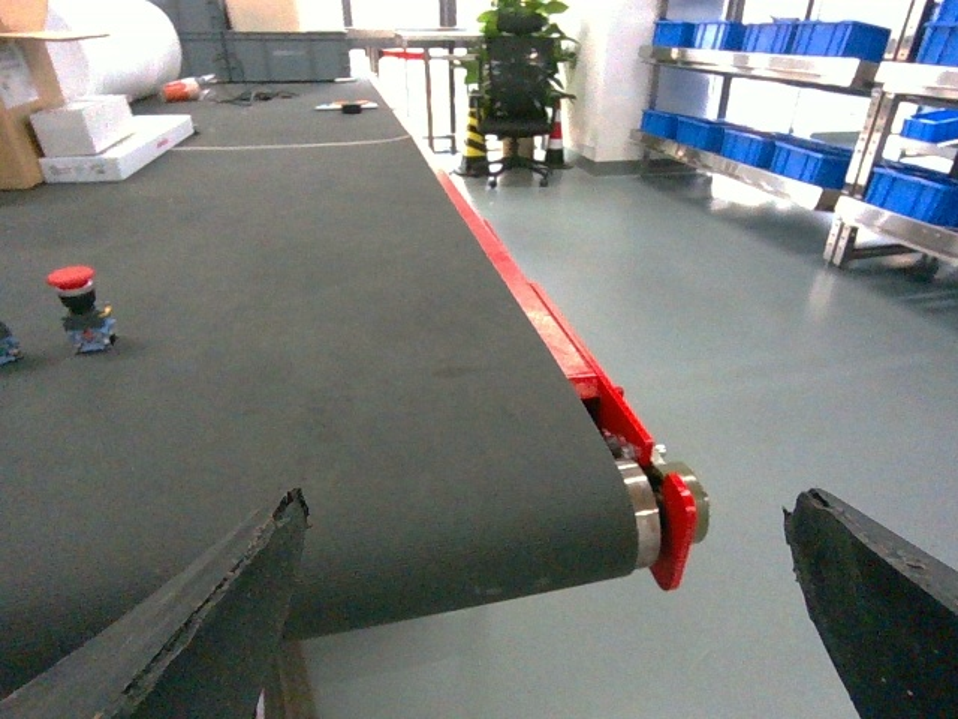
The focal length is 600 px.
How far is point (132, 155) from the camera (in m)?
1.218
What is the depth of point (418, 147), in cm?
145.5
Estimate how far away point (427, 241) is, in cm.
88.0
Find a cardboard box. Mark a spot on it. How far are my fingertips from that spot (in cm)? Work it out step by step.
Where the fingertips would meet: pixel (541, 508), depth: about 10.1 cm
Cardboard box: pixel (84, 126), depth: about 112.1 cm
Ahead = object depth - fingertip depth = 112.1 - 10.1 = 102.0 cm
Right of the fingertips: about -76.0 cm
Down from the fingertips: about -48.2 cm
Total distance = sqrt(ahead^2 + right^2 + down^2) = sqrt(102.0^2 + (-76.0)^2 + (-48.2)^2) = 136.0 cm
